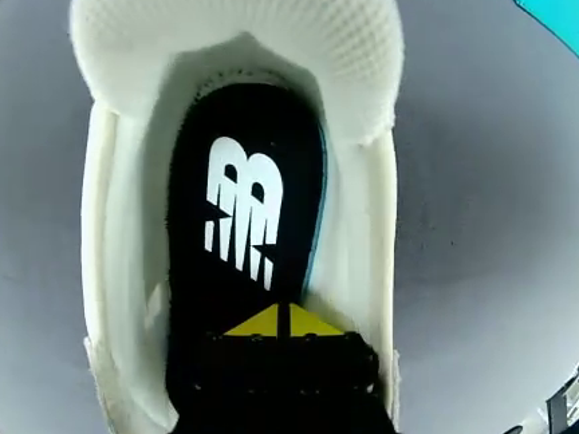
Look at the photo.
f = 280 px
Query: how far away is the black insole @ (x=245, y=196) from pixel (x=488, y=63)
(a) 0.19 meters (b) 0.37 meters
Result: (a)
Query: What distance separates pixel (x=410, y=310) from pixel (x=437, y=328)?
(a) 0.07 meters (b) 0.04 meters
Result: (b)
Query: Is the black insole @ (x=245, y=196) or pixel (x=397, y=295) the nearer one?
(a) the black insole @ (x=245, y=196) (b) pixel (x=397, y=295)
Result: (a)
